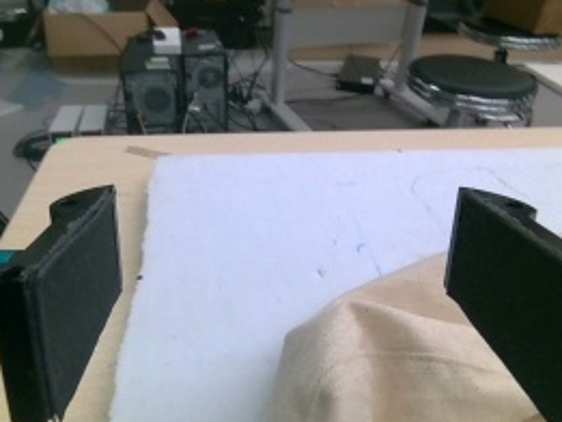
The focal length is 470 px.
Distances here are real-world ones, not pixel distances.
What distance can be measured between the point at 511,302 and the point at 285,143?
1.075 feet

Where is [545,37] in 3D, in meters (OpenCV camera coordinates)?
(0.830, -0.548, 1.522)

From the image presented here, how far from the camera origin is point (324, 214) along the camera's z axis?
297 millimetres

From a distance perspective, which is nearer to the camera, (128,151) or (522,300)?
(522,300)

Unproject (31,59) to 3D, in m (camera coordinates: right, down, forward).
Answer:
(-1.327, -0.807, 2.328)

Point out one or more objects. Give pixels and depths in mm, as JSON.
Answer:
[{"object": "cloth", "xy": [384, 364], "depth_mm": 160}]

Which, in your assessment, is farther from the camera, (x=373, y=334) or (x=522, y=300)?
(x=373, y=334)

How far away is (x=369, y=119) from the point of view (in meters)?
1.934

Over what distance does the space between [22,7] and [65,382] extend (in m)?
3.044

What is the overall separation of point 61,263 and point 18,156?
5.644 feet

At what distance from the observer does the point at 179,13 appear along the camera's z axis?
2485mm

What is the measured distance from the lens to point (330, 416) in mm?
132

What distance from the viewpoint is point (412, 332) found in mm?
163

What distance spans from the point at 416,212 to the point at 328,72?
7.253ft

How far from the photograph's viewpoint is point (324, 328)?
16.2cm

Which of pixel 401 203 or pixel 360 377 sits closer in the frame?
pixel 360 377

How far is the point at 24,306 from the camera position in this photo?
0.210 ft

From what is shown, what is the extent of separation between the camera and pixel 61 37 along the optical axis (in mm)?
2069
